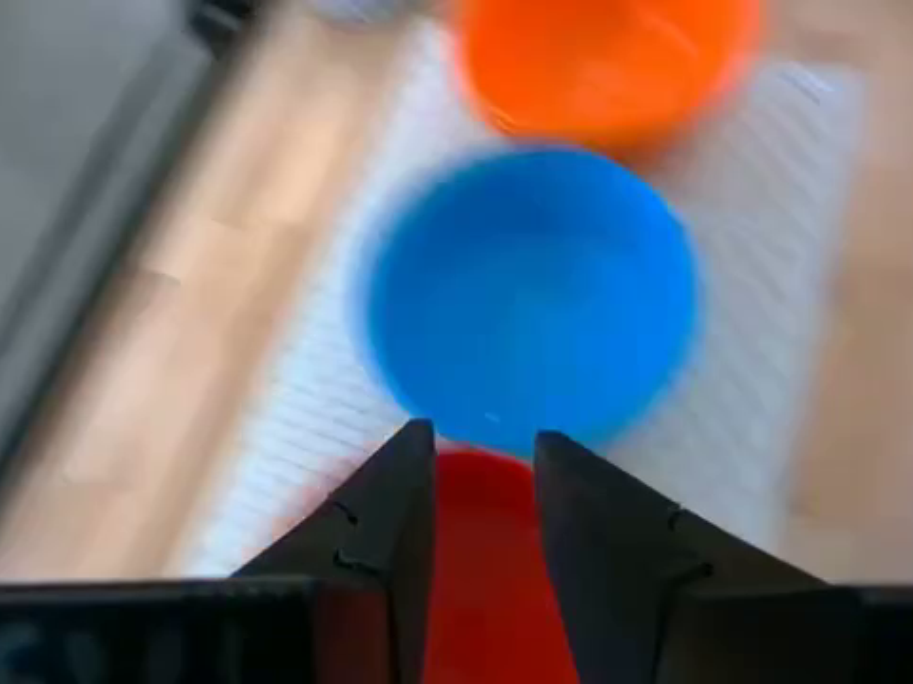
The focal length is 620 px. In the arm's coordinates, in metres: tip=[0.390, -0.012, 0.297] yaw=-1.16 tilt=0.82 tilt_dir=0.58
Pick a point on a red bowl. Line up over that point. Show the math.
Red bowl: pixel (480, 569)
Spot straight below the gripper: (521, 549)
Error right in the picture ≈ -0.015 m
Error up in the picture ≈ -0.005 m
Picture right, in the arm's axes = (cos(yaw), sin(yaw)) = (cos(-1.16), sin(-1.16)) = (0.399, -0.917)
Picture up, in the arm's axes = (-sin(yaw), cos(yaw)) = (0.917, 0.399)
Move = error right × picture right + error up × picture up = -0.015 × (0.399, -0.917) + (-0.005) × (0.917, 0.399) = (-0.011, 0.012) m
Goal = tip + move = (0.390, -0.012) + (-0.011, 0.012) = (0.379, 0.000) m
Length of the move = √((-0.011)² + 0.012²) = 0.016 m
Already lined up (within 0.02 m)? 0.016 < 0.02, so yes
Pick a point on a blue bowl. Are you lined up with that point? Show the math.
Blue bowl: pixel (533, 301)
Spot straight below the gripper: (521, 549)
Error right in the picture ≈ 0.011 m
Error up in the picture ≈ 0.103 m
Picture right, in the arm's axes = (cos(yaw), sin(yaw)) = (cos(-1.16), sin(-1.16)) = (0.399, -0.917)
Picture up, in the arm's axes = (-sin(yaw), cos(yaw)) = (0.917, 0.399)
Move = error right × picture right + error up × picture up = 0.011 × (0.399, -0.917) + 0.103 × (0.917, 0.399) = (0.099, 0.031) m
Goal = tip + move = (0.390, -0.012) + (0.099, 0.031) = (0.489, 0.019) m
Length of the move = √(0.099² + 0.031²) = 0.104 m
Lined up (within 0.02 m)? 0.104 ≥ 0.02, so no
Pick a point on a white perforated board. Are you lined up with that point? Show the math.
White perforated board: pixel (777, 247)
Spot straight below the gripper: (521, 549)
Error right in the picture ≈ 0.170 m
Error up in the picture ≈ 0.202 m
Picture right, in the arm's axes = (cos(yaw), sin(yaw)) = (cos(-1.16), sin(-1.16)) = (0.399, -0.917)
Picture up, in the arm's axes = (-sin(yaw), cos(yaw)) = (0.917, 0.399)
Move = error right × picture right + error up × picture up = 0.170 × (0.399, -0.917) + 0.202 × (0.917, 0.399) = (0.253, -0.075) m
Goal = tip + move = (0.390, -0.012) + (0.253, -0.075) = (0.643, -0.087) m
Length of the move = √(0.253² + (-0.075)²) = 0.264 m
Lined up (within 0.02 m)? 0.264 ≥ 0.02, so no
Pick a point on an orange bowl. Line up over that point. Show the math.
Orange bowl: pixel (605, 69)
Spot straight below the gripper: (521, 549)
Error right in the picture ≈ 0.055 m
Error up in the picture ≈ 0.218 m
Picture right, in the arm's axes = (cos(yaw), sin(yaw)) = (cos(-1.16), sin(-1.16)) = (0.399, -0.917)
Picture up, in the arm's axes = (-sin(yaw), cos(yaw)) = (0.917, 0.399)
Move = error right × picture right + error up × picture up = 0.055 × (0.399, -0.917) + 0.218 × (0.917, 0.399) = (0.222, 0.037) m
Goal = tip + move = (0.390, -0.012) + (0.222, 0.037) = (0.612, 0.025) m
Length of the move = √(0.222² + 0.037²) = 0.225 m
Already lined up (within 0.02 m)? 0.225 ≥ 0.02, so no
